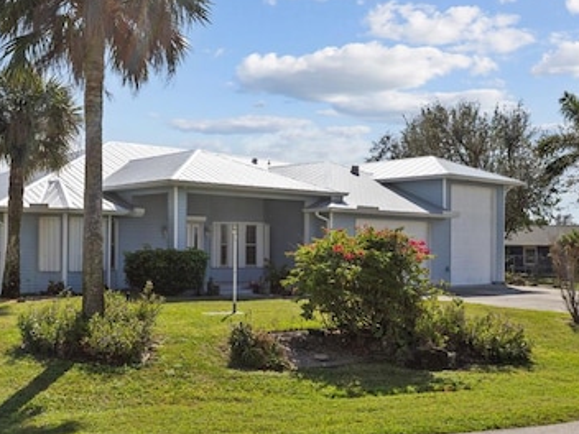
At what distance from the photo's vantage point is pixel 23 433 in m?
7.69

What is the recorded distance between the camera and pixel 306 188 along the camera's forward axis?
24.4 meters

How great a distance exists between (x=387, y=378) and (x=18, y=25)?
7932 mm

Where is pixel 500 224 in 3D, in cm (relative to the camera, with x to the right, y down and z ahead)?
(853, 31, 3124)

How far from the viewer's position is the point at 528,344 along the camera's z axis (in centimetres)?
1403

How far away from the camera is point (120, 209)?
2216 cm

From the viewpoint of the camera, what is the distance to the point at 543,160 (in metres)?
46.5

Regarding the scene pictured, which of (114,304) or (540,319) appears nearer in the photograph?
(114,304)

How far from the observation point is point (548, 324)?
17448mm

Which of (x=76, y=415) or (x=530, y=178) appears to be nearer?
(x=76, y=415)

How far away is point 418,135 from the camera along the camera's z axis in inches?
1961

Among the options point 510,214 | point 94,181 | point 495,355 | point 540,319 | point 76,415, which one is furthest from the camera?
point 510,214

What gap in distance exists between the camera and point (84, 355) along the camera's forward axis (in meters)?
10.9

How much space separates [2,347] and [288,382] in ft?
14.4

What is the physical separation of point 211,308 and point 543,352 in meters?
7.16

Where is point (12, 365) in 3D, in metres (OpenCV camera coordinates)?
(-3.87, 2.08, 10.47)

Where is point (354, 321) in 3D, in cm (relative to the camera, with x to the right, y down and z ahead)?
(114, 185, 1349)

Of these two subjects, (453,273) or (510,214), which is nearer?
(453,273)

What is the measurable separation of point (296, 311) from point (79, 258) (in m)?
7.52

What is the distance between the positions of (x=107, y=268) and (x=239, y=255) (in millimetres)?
4830

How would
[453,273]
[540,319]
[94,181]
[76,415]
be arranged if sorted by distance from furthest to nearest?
[453,273] → [540,319] → [94,181] → [76,415]

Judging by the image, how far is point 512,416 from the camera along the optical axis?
8900 mm

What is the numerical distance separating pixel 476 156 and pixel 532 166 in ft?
10.9
